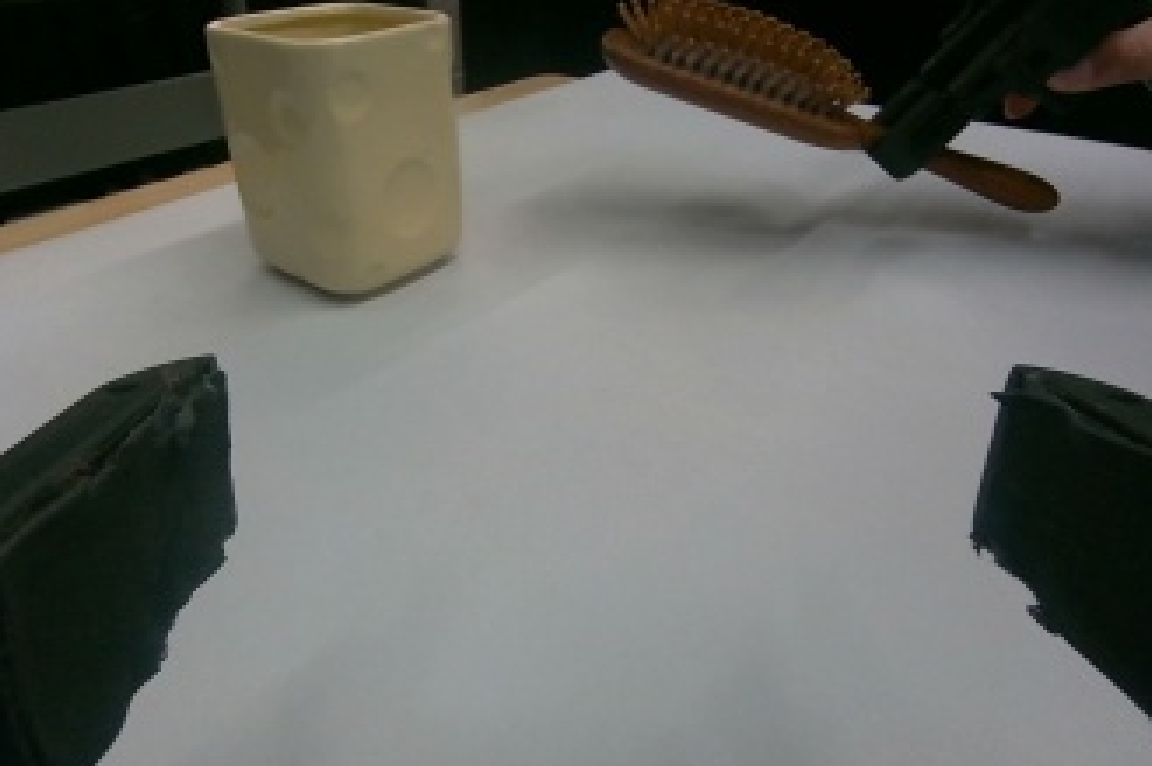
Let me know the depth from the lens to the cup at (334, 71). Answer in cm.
Approximately 28.3cm

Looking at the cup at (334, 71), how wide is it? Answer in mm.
Approximately 97mm

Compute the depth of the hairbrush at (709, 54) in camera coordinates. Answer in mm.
Approximately 349mm

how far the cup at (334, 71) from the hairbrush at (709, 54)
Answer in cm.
Approximately 17.2cm

